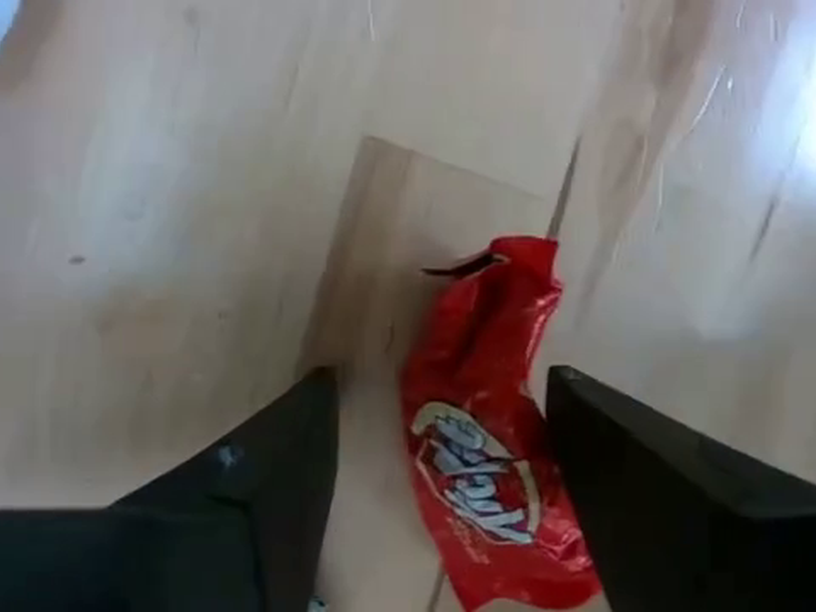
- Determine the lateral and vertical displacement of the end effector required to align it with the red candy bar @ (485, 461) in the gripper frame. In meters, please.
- Right by 0.003m and down by 0.002m.
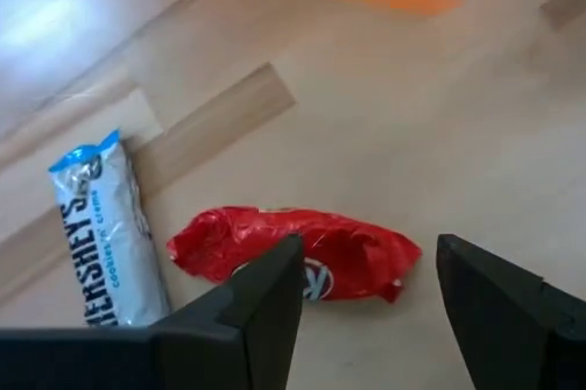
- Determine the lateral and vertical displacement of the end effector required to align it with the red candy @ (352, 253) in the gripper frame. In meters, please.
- Left by 0.005m and down by 0.011m.
